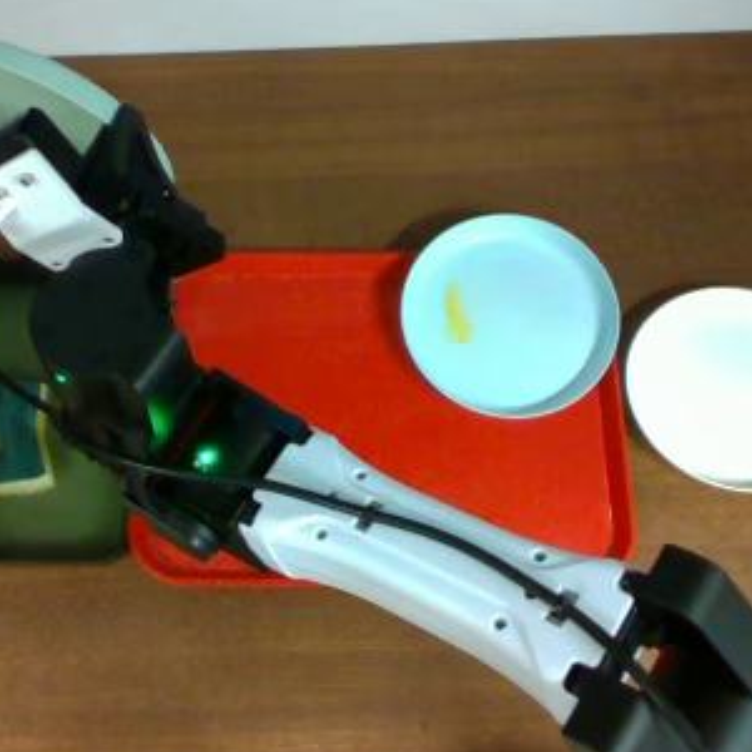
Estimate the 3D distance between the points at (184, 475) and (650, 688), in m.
0.236
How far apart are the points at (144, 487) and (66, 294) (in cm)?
10.9
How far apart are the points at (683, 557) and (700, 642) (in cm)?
6.6
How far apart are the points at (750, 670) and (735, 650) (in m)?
0.014
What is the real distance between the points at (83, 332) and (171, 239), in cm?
11.8
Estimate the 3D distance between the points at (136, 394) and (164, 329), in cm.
3.2
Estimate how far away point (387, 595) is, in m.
0.514
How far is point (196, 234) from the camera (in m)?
0.606
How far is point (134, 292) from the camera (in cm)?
51.7
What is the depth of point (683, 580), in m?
0.451
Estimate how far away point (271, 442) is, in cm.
55.6
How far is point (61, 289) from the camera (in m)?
0.517
